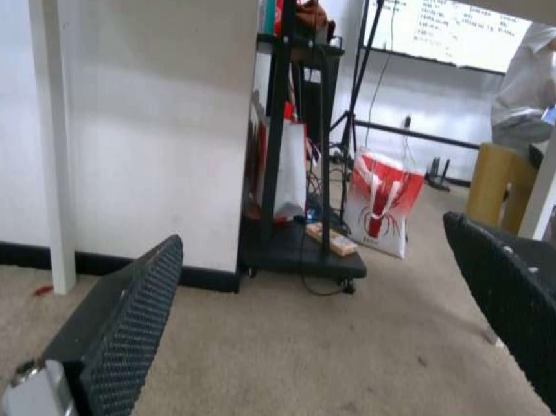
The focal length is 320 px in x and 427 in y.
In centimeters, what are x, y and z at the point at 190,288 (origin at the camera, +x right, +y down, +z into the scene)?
(-24.9, 17.4, 90.2)

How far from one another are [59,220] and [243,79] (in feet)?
1.655

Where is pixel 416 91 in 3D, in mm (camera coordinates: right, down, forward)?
(1259, -793, 2837)

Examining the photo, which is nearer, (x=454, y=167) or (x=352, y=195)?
(x=352, y=195)

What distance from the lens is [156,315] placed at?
96 millimetres

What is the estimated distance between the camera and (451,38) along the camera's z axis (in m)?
2.506

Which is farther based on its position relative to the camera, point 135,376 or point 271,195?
point 271,195

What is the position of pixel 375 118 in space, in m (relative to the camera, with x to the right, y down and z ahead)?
(0.893, -0.615, 2.871)

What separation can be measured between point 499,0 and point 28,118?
3.640 feet

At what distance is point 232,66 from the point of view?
779mm

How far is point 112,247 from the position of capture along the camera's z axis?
0.863 m

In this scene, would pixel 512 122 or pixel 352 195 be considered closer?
pixel 352 195

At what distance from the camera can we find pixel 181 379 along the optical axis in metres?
0.640

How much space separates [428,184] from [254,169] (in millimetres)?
2365

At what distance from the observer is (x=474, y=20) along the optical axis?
2491 mm

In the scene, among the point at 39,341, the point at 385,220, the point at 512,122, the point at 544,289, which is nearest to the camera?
the point at 544,289

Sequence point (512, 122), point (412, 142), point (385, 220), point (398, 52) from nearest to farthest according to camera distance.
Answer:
point (385, 220) < point (512, 122) < point (398, 52) < point (412, 142)

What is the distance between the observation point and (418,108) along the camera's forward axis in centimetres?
287.6

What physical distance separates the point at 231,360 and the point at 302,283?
0.386m

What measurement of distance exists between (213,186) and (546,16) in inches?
32.98

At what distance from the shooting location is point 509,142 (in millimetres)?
1836

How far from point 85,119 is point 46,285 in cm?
33.7

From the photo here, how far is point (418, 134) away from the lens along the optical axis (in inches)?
107.65
